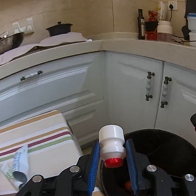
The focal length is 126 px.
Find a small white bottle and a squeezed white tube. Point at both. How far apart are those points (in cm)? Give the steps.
Small white bottle: at (112, 143), depth ≈ 11.4 cm
Squeezed white tube: at (19, 166), depth ≈ 16.2 cm
Difference in the image plane ≈ 17.6 cm
Depth difference = 16.2 - 11.4 = 4.8 cm
Total distance = sqrt(difference in the image plane^2 + depth difference^2) = sqrt(17.6^2 + 4.8^2) = 18.2 cm
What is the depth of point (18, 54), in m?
0.449
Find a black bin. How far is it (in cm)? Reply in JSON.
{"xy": [189, 146], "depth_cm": 30.9}
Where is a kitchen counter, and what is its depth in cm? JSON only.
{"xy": [131, 43], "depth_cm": 44.0}
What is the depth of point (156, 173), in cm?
7.0
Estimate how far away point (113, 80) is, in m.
0.697
